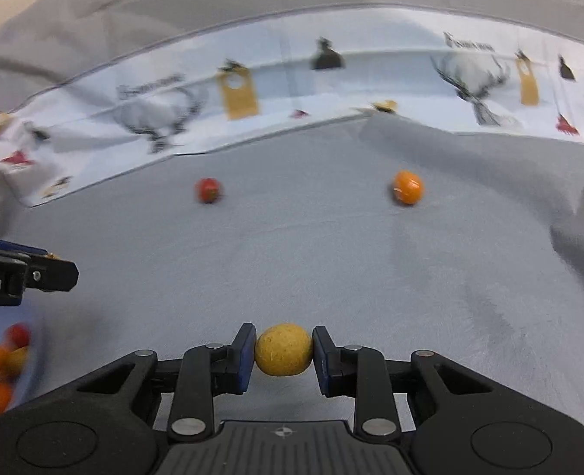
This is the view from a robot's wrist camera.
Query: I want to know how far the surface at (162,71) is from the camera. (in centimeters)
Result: 49.2 centimeters
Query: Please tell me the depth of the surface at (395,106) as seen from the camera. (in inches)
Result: 18.7 inches
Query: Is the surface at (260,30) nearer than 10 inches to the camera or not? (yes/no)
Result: No
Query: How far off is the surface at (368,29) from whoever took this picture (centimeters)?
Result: 46.6 centimeters
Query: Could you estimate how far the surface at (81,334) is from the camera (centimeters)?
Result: 25.9 centimeters
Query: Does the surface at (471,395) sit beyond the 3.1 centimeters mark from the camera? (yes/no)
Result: Yes
